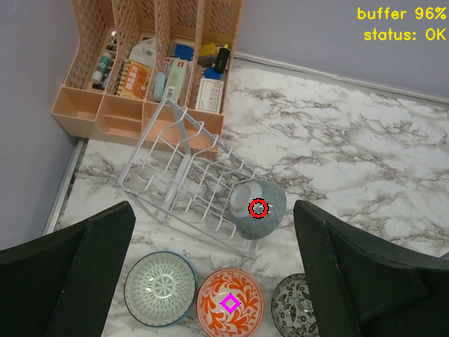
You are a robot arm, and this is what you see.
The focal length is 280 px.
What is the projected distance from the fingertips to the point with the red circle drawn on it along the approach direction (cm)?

Approx. 16.5 cm.

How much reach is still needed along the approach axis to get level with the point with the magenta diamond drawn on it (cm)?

Approx. 5.4 cm.

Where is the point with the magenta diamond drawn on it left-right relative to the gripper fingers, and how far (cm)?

Right: 1.4 cm.

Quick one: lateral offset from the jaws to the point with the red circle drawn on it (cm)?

Right: 6.1 cm.

